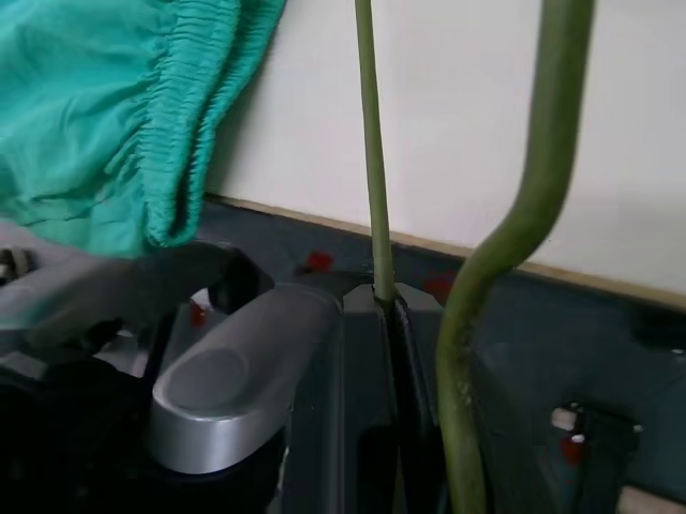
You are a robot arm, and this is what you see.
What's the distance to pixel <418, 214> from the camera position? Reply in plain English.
Pixel <418, 214> is at a depth of 14 cm.
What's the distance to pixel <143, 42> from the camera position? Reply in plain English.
Pixel <143, 42> is at a depth of 16 cm.
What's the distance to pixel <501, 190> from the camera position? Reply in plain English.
Pixel <501, 190> is at a depth of 13 cm.
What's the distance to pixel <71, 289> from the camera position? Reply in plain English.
Pixel <71, 289> is at a depth of 41 cm.
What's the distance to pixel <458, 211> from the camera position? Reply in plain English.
Pixel <458, 211> is at a depth of 13 cm.
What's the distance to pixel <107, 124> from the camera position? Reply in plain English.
Pixel <107, 124> is at a depth of 16 cm.
